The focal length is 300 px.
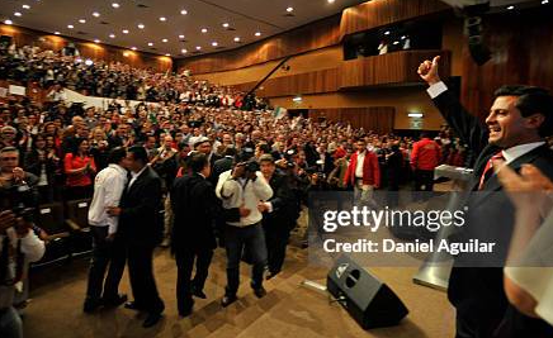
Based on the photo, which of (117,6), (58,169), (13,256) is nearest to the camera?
(13,256)

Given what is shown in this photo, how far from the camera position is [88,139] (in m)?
4.80

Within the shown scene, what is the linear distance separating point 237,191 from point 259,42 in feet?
54.2

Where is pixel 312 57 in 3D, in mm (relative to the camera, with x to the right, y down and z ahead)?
(1766, -5732, 15375)

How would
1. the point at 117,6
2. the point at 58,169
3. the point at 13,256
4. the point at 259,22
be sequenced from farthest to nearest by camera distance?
the point at 259,22 → the point at 117,6 → the point at 58,169 → the point at 13,256

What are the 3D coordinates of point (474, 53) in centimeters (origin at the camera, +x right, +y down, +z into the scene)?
(489, -292, 806)

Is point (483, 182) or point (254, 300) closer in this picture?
point (483, 182)

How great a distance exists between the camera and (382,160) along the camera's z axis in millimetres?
8448

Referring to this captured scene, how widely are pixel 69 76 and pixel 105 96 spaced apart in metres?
1.44

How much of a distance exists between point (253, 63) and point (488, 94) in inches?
477

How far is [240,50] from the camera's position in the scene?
18896 mm

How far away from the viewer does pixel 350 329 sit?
259cm

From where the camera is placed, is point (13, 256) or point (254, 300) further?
point (254, 300)

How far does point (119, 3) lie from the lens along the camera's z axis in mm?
11313

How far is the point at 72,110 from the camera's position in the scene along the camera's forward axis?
27.0ft

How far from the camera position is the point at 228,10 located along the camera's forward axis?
1265cm

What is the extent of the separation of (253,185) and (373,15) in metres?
11.2

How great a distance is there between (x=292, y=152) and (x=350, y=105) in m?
9.70

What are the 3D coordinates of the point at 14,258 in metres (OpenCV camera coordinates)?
(-1.44, 0.50, 1.52)

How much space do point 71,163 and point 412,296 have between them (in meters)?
4.73

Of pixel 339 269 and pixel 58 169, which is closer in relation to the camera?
pixel 339 269

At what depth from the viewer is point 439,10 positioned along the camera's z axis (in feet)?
34.1

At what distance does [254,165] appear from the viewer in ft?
10.5
